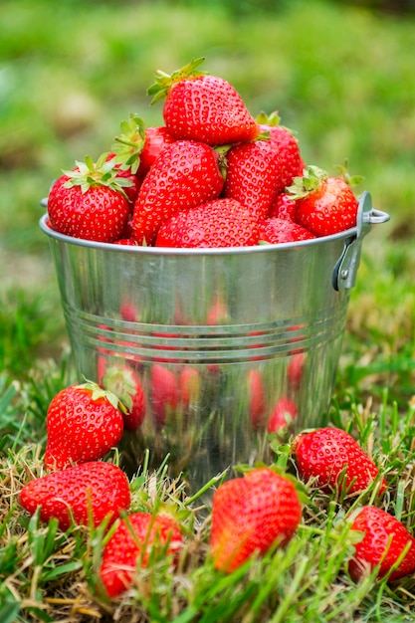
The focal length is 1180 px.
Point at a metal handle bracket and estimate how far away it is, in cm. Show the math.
Position in the image: (354, 244)
Edges: (337, 291), (370, 195)
Span in pixels = √((370 - 337)² + (291 - 195)²) = 102 px
True span ≈ 4.3 cm
Depth = focal length × true span / span in pixels = 1180 × 4.3 / 102 = 49.7 cm
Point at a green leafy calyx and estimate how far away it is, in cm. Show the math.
Position in the image: (97, 174)
Edges: (63, 171), (130, 180)
Span in pixels = √((130 - 63)² + (180 - 171)²) = 68 px
True span ≈ 2.8 cm
Depth = focal length × true span / span in pixels = 1180 × 2.8 / 68 = 48.6 cm
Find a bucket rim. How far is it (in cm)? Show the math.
Position in the image: (194, 251)
Edges: (42, 230), (355, 236)
Span in pixels = √((355 - 42)² + (236 - 230)²) = 313 px
True span ≈ 12.3 cm
Depth = focal length × true span / span in pixels = 1180 × 12.3 / 313 = 46.4 cm
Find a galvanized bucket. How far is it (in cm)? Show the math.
Position in the image: (213, 338)
Edges: (70, 338), (341, 338)
Span in pixels = 341 - 70 = 271 px
True span ≈ 11.2 cm
Depth = focal length × true span / span in pixels = 1180 × 11.2 / 271 = 48.8 cm
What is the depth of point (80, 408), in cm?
47.7
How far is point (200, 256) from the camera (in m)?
0.463
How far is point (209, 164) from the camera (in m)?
0.485
